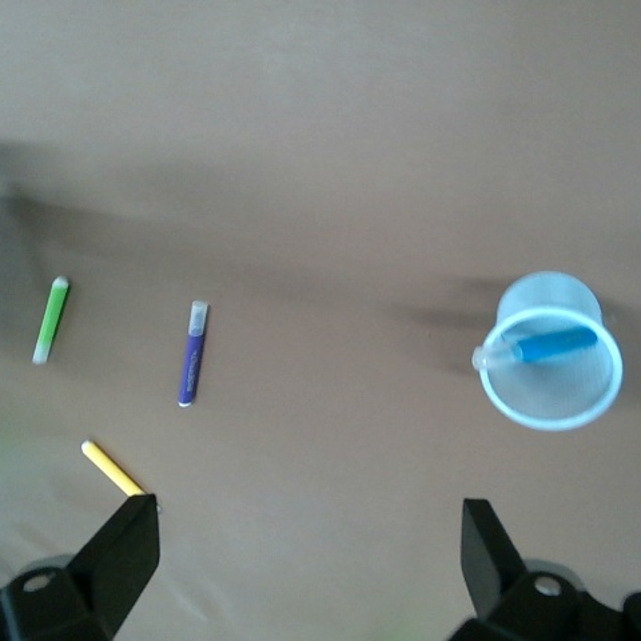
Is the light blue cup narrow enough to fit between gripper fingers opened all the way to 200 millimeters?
yes

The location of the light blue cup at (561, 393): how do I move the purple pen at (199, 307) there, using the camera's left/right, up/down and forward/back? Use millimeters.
316 millimeters right, then 69 millimeters down, then 149 millimeters back

